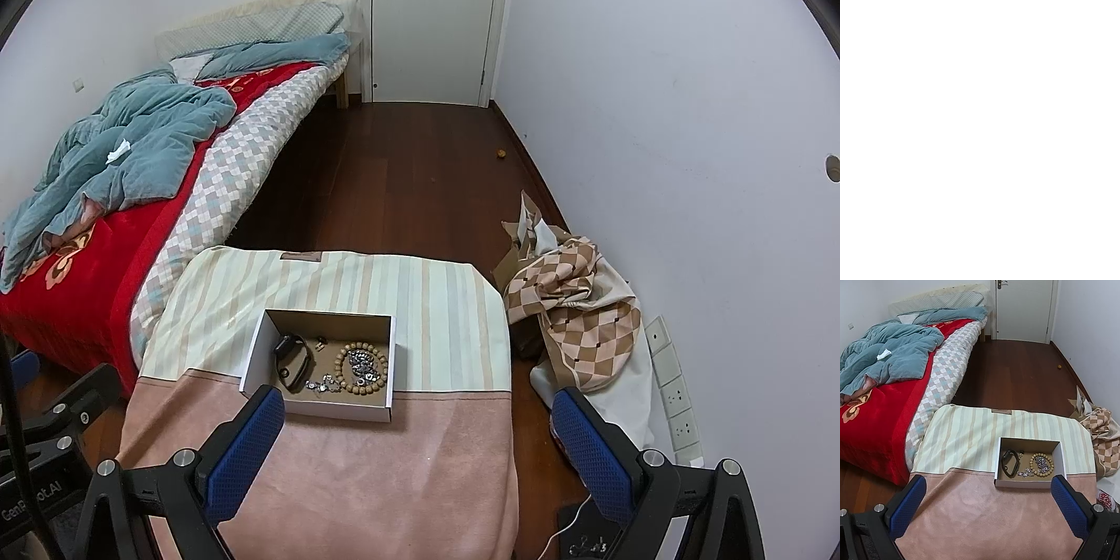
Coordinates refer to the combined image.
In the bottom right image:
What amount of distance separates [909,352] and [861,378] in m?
0.304

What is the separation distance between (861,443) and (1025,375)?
1465 millimetres

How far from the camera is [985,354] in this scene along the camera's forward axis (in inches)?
70.05

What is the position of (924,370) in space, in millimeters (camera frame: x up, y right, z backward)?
(240, -267, -672)

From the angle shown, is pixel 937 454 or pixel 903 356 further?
pixel 903 356

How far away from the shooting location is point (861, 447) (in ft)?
1.530

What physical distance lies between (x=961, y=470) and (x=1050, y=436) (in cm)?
30.7

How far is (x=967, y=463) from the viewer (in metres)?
0.411

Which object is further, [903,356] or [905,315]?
[905,315]

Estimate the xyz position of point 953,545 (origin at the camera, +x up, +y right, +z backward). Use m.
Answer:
(-0.310, -0.073, -0.279)

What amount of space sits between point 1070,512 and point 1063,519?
1.143 feet

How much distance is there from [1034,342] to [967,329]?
1380mm

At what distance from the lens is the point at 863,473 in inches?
33.17

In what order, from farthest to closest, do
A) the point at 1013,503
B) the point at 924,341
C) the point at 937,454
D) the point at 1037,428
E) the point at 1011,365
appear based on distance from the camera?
1. the point at 1011,365
2. the point at 924,341
3. the point at 1037,428
4. the point at 937,454
5. the point at 1013,503

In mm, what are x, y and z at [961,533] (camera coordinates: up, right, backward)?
(-283, -51, -300)

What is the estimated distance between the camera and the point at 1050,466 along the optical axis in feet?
1.317

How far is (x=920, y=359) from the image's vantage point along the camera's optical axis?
26.57 inches

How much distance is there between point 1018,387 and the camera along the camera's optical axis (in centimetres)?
134.1

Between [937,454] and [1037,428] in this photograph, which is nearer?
[937,454]

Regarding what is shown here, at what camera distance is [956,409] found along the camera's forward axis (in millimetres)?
567

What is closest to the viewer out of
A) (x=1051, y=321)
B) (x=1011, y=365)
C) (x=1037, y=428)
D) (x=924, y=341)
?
(x=1037, y=428)

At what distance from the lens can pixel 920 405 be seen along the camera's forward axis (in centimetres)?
55.3

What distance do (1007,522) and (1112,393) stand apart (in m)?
1.121
